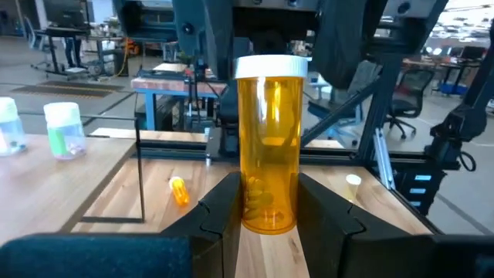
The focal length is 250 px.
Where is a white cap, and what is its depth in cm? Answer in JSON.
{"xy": [258, 66], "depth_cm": 8.6}
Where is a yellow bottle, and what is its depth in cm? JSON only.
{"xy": [270, 74], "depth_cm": 8.6}
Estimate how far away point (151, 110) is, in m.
1.66
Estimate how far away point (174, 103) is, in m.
2.40
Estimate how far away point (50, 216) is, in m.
0.21
